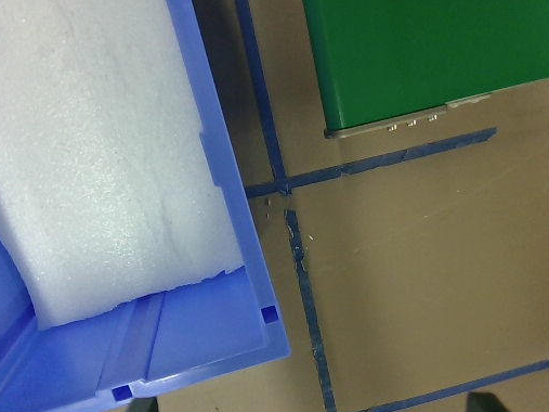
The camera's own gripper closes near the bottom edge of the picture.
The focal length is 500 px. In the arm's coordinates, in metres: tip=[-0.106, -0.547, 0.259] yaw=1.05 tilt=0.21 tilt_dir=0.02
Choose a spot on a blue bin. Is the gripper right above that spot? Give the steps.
Blue bin: at (2, 378)
Going straight down, the gripper lands at: (267, 266)
Error right in the image ≈ -0.170 m
Error up in the image ≈ -0.084 m
Image right, in the arm's axes = (cos(yaw), sin(yaw)) = (cos(1.05), sin(1.05)) = (0.498, 0.867)
Image up, in the arm's axes = (-sin(yaw), cos(yaw)) = (-0.867, 0.498)
Move = error right * image right + error up * image up = -0.170 * (0.498, 0.867) + (-0.084) * (-0.867, 0.498) = (-0.012, -0.189) m
New position = tip + move = (-0.106, -0.547) + (-0.012, -0.189) = (-0.118, -0.736) m
Length of the move = sqrt((-0.012)^2 + (-0.189)^2) = 0.189 m
Lined up (within 0.02 m)? 0.189 >= 0.02, so no
